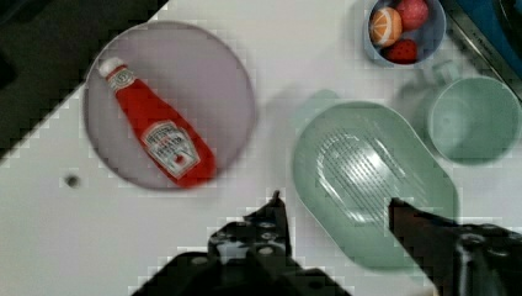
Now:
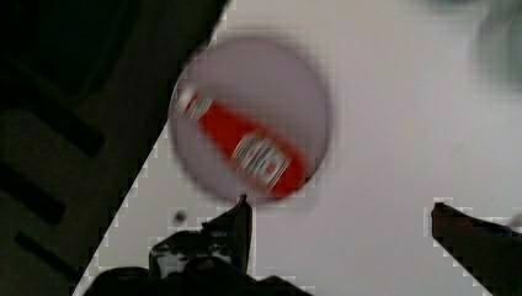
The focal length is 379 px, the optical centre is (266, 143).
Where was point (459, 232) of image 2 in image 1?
on the gripper
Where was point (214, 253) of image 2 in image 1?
on the gripper
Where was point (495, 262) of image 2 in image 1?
on the gripper
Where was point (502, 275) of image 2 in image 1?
on the gripper
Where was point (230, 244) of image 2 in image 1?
on the gripper
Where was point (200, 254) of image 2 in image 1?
on the gripper
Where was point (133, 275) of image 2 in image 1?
on the gripper
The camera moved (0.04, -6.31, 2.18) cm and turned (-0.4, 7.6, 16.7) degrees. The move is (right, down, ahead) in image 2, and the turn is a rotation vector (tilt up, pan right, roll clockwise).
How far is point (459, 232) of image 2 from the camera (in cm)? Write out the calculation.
In image 1: it moves with the camera, so can't triangulate
Depth ≈ 15.0 cm
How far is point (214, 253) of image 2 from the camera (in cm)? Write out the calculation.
In image 1: it moves with the camera, so can't triangulate
Depth ≈ 10.9 cm
